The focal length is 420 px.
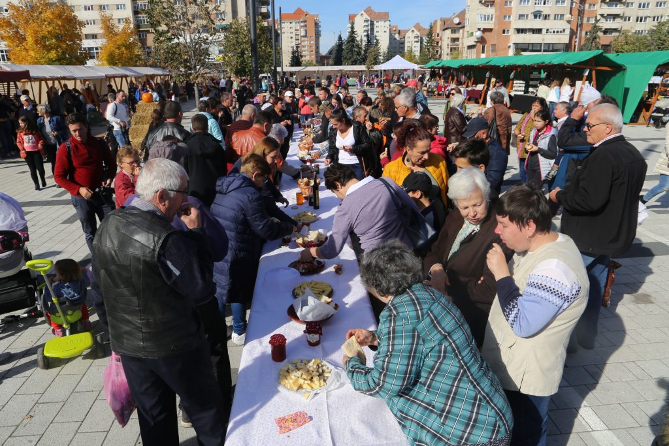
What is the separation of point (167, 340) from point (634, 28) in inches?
3734

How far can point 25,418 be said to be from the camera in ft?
10.4

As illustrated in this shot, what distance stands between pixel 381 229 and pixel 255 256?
116 cm

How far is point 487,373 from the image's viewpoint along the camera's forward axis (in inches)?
72.4

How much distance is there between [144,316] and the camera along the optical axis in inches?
82.4

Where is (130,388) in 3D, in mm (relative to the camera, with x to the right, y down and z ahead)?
(-1121, 914, 2320)

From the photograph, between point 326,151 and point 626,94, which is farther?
point 626,94

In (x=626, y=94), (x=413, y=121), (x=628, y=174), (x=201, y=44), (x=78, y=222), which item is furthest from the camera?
(x=201, y=44)

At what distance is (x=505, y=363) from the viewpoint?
7.09ft

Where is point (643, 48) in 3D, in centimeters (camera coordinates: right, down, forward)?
(3224, -1818, 4391)

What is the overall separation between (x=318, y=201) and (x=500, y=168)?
6.76 ft

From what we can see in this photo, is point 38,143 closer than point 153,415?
No

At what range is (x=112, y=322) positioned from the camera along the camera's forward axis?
7.26 feet

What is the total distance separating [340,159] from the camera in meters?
6.11

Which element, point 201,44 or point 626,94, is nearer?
point 626,94

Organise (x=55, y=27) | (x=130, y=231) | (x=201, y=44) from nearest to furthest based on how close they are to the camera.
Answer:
(x=130, y=231), (x=201, y=44), (x=55, y=27)

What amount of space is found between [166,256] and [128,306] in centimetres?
37

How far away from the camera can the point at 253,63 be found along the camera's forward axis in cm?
1170

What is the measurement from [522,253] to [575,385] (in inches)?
73.7

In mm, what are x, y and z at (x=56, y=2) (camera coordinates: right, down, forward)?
(-22411, -17803, 33969)

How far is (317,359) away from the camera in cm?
235

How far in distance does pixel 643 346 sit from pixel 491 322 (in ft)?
8.61

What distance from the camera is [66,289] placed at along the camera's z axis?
3.90m
